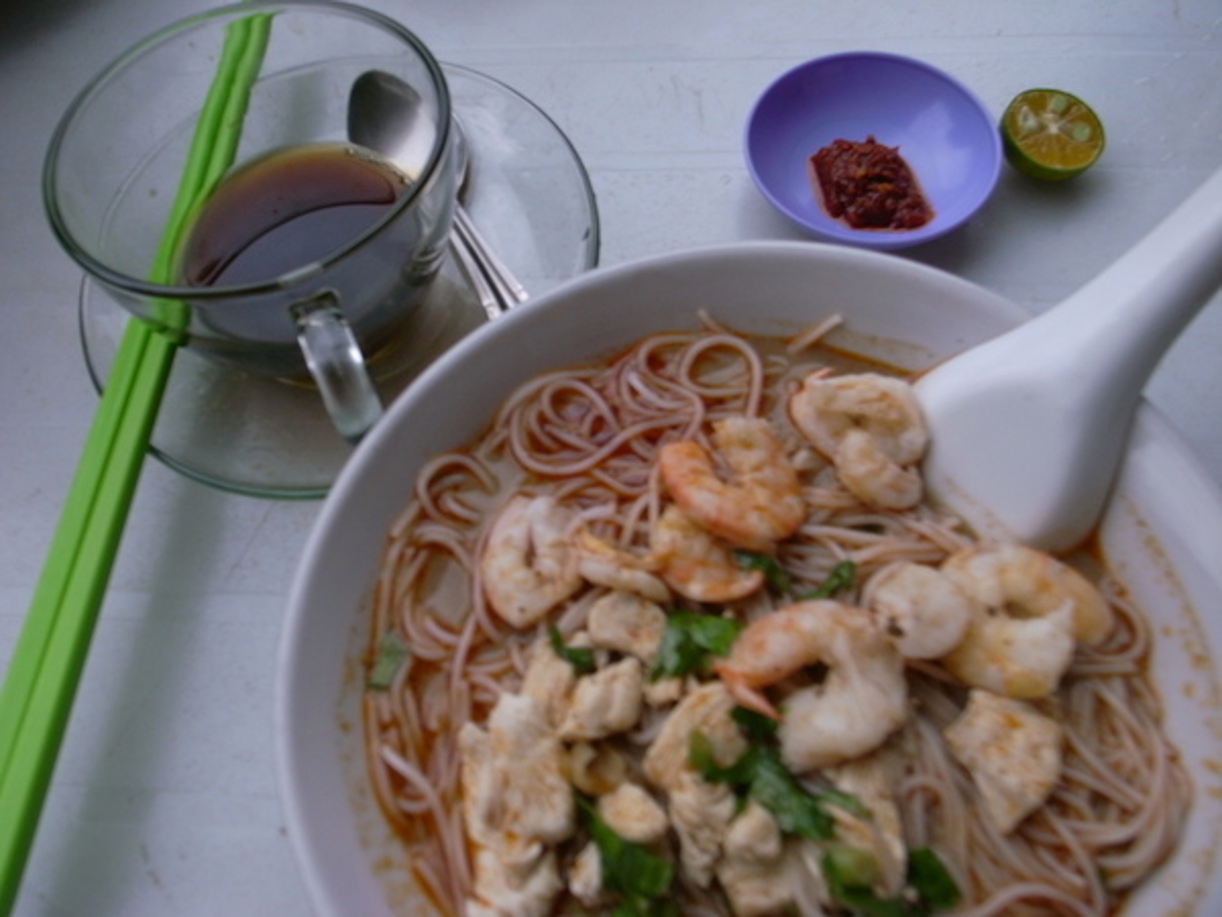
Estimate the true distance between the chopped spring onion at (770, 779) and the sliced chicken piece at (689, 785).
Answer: 0.017 m.
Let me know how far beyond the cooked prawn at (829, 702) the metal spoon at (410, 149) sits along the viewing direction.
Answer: 0.098 m.
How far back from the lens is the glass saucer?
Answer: 0.338 m.
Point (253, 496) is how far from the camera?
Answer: 0.327 m.
